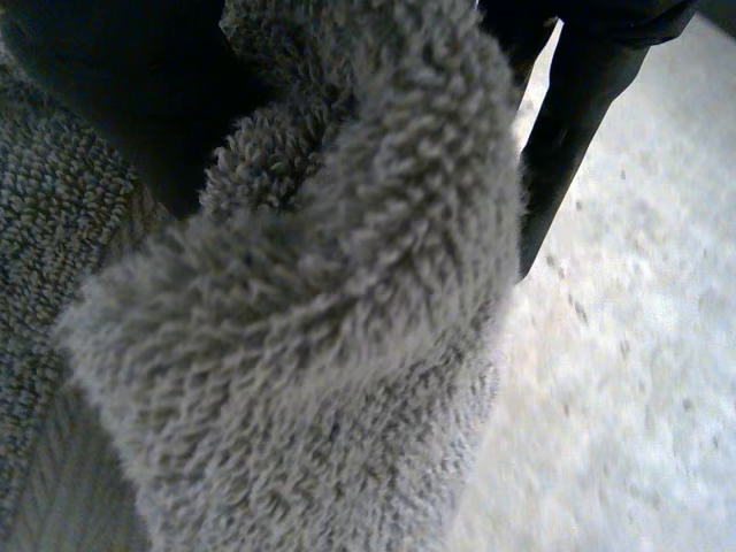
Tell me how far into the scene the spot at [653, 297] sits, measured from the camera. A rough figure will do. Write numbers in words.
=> Sixty-five centimetres.
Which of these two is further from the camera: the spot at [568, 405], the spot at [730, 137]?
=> The spot at [730, 137].
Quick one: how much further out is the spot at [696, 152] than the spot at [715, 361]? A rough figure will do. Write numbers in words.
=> Twenty-two centimetres.
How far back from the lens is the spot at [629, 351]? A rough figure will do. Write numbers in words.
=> Fifty-nine centimetres.
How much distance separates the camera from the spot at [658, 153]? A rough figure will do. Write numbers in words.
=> Eighty-one centimetres.
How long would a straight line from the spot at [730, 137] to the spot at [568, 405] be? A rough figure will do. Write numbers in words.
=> Seventy-three centimetres.
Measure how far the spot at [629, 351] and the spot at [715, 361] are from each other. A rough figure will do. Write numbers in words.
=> Fourteen centimetres.
